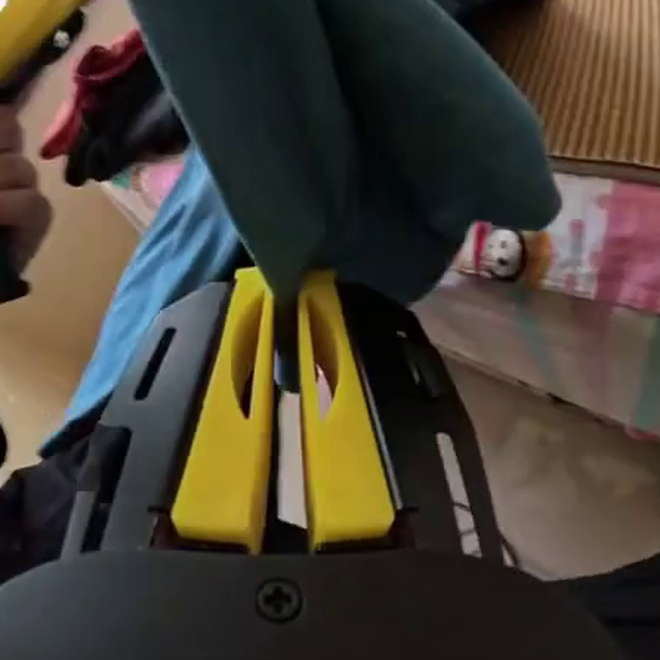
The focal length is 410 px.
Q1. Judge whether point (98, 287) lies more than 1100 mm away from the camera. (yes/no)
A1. Yes

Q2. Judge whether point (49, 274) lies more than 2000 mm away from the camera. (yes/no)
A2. No

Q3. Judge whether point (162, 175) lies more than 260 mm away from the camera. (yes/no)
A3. Yes

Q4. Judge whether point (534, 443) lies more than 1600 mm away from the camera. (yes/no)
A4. No

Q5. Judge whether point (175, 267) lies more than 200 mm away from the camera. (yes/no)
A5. Yes

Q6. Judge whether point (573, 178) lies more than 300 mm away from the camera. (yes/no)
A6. No

